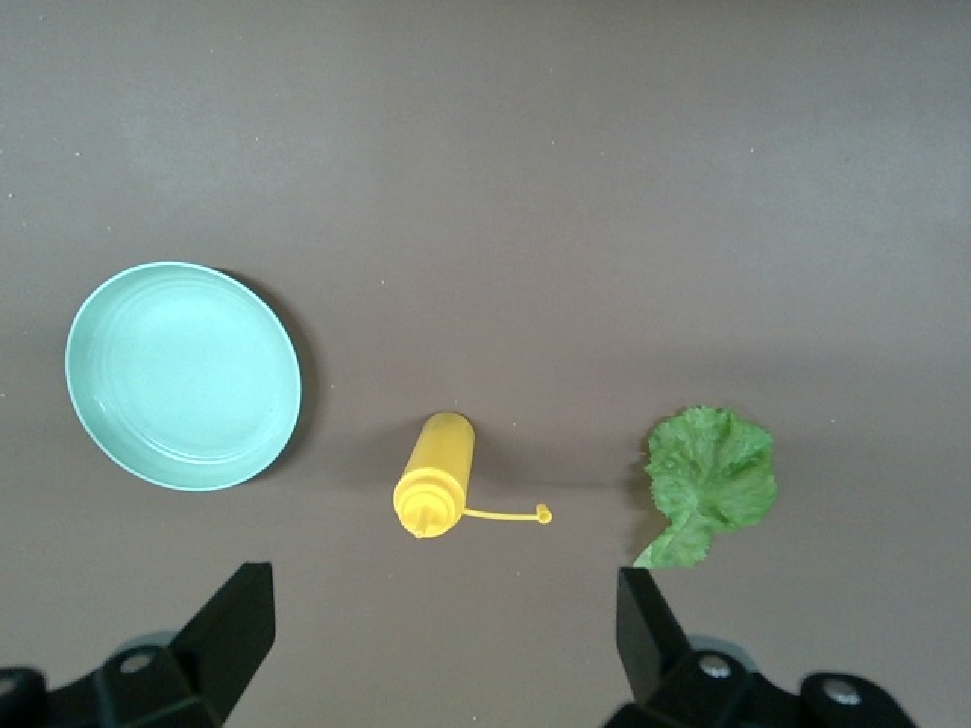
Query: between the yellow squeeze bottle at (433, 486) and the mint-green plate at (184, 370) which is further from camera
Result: The mint-green plate.
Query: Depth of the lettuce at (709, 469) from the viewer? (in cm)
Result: 51.5 cm.
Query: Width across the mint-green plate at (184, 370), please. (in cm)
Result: 19.7 cm.
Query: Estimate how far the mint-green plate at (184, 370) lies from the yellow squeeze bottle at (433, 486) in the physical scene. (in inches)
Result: 10.7 in.
